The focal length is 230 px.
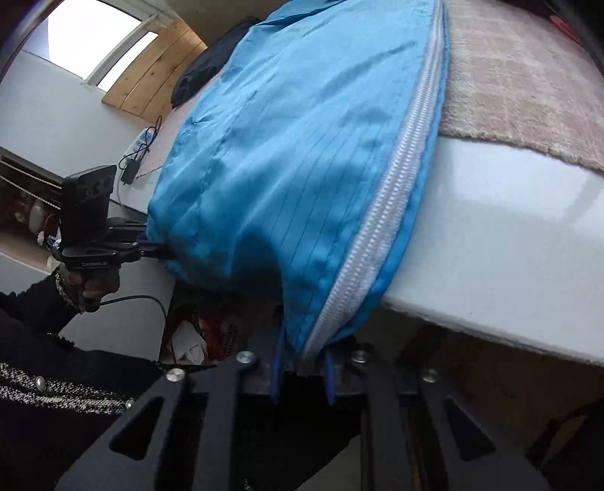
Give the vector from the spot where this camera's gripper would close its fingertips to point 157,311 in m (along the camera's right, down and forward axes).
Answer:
(-0.563, 0.202, 0.630)

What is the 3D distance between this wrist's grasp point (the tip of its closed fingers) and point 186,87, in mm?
568

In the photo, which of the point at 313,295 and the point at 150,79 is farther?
the point at 150,79

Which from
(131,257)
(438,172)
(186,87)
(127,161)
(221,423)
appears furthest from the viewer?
(127,161)

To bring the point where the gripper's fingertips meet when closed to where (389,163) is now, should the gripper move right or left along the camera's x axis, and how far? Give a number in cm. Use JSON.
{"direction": "right", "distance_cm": 2.5}

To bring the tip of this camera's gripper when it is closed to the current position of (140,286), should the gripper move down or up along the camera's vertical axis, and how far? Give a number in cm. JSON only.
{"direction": "down", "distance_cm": 9.3}

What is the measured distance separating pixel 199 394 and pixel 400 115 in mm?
112

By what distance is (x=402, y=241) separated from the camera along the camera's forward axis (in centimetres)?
6.3

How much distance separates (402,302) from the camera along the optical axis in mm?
67

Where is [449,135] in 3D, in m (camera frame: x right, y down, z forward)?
(0.058, -0.045, 0.070)

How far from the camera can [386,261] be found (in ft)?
0.209

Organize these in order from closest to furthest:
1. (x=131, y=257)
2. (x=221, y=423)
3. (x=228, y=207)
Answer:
(x=221, y=423), (x=228, y=207), (x=131, y=257)

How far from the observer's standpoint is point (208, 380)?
2.43 inches

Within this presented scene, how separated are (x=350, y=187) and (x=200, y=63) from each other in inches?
23.32

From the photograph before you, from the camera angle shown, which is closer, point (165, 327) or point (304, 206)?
point (304, 206)

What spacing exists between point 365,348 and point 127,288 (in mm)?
880

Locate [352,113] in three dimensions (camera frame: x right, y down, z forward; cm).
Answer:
(1.9, -5.3, 7.7)

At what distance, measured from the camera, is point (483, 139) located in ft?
0.199

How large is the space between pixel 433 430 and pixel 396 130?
0.090m

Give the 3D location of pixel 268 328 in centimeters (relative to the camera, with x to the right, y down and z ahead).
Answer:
(-1.3, 3.1, 8.8)

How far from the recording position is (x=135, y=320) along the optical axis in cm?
69.5

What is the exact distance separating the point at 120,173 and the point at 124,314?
0.503m

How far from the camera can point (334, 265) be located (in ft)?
0.222

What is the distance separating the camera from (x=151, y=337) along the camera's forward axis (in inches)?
29.50

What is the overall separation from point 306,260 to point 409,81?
0.264 ft

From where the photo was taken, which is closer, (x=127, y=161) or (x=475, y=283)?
(x=475, y=283)

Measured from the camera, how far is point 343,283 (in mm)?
65
